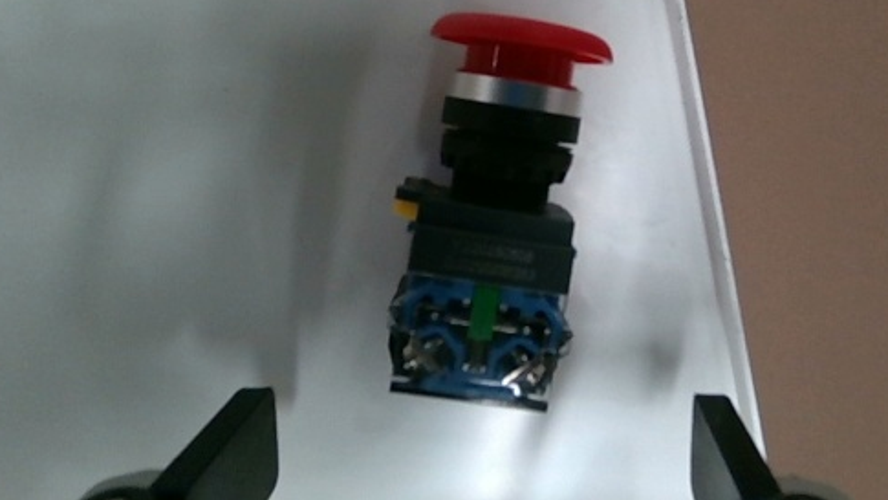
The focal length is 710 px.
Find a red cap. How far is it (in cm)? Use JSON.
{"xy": [515, 48], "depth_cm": 14.5}
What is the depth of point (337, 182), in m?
0.166
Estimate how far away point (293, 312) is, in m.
0.165
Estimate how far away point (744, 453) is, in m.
0.121
